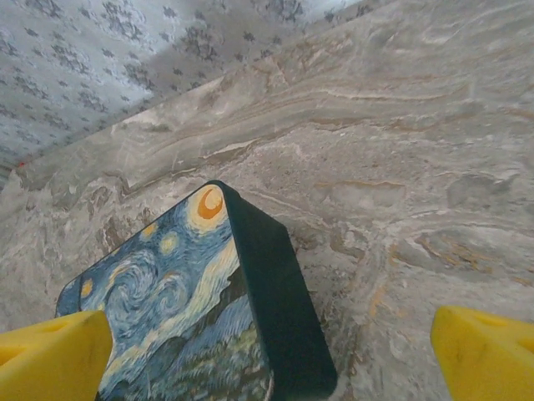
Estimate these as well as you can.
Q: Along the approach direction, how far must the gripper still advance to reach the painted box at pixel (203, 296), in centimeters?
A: 6.2cm along the approach axis.
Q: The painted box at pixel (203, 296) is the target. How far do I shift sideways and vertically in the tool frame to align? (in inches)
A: It's 1.4in to the left and 1.9in down.
